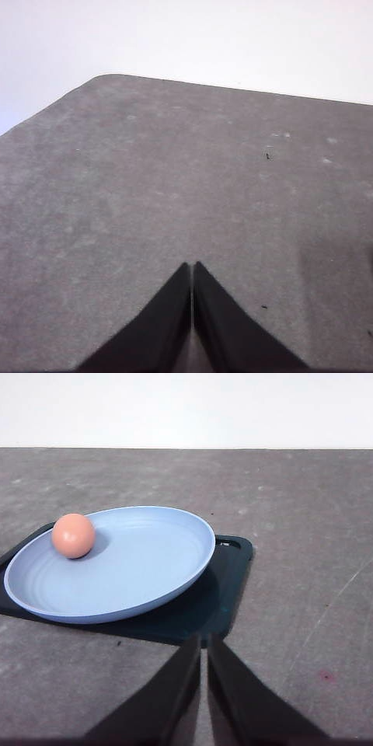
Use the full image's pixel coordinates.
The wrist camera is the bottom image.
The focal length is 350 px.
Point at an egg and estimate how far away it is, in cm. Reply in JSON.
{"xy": [72, 535], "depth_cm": 35.9}
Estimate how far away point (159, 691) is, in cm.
8.2
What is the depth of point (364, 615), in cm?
29.4
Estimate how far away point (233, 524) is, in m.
0.44
